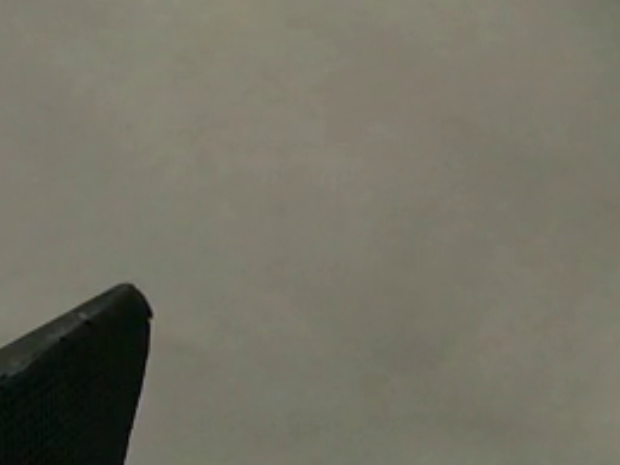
Operator: Work out how far the surface at [406, 165] is from the camera's viewpoint.
A: 13.8 cm
B: 27.7 cm
Robot: B
Operator: Tell me if the surface at [456, 447] is beyond 40 cm from the camera.
A: Yes
B: No
Robot: B
Operator: Compute the norm of the vector from the surface at [385, 158] to the surface at [406, 165].
Robot: 0.7 cm.
Operator: If I'm looking through this camera, how far away is the surface at [547, 149]?
A: 129.6 cm
B: 27.1 cm
C: 59.2 cm
Robot: B
